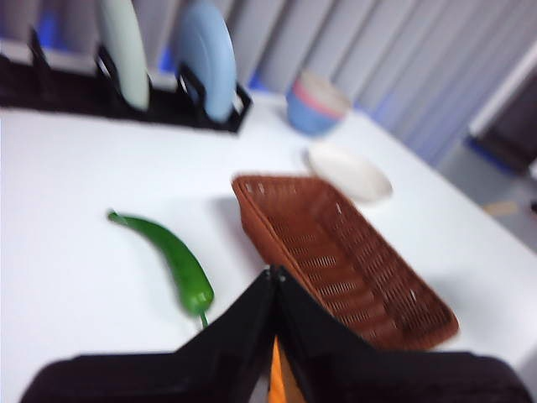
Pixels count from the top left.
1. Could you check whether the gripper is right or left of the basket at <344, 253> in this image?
left
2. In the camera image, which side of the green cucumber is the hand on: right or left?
right
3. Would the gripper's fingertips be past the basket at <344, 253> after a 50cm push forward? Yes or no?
yes
